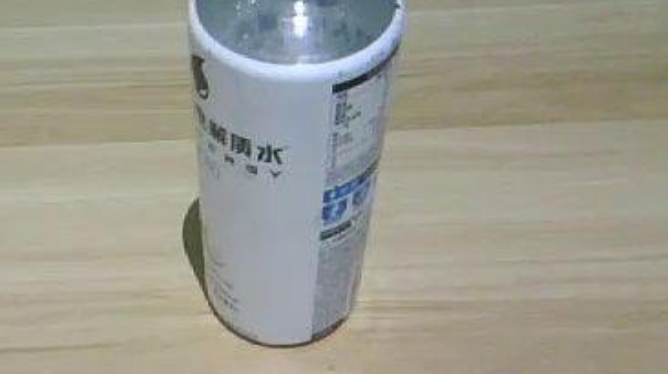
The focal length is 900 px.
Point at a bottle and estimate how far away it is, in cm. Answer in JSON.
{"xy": [298, 19], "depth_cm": 25.1}
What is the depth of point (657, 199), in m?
0.412
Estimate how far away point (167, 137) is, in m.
0.447
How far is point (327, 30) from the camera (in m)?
0.251
